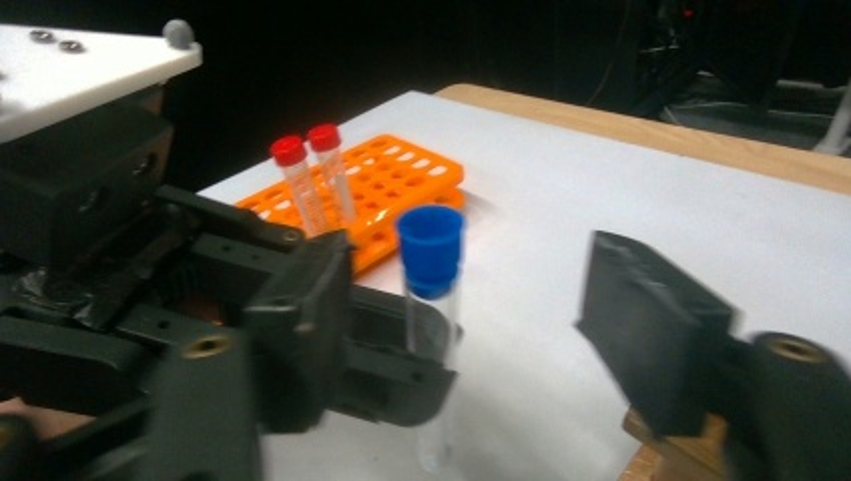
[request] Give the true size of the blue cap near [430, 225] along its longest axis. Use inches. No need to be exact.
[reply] 1
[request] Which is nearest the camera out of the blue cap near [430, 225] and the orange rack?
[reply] blue cap
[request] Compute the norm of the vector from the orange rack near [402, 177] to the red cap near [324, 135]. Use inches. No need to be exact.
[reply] 4
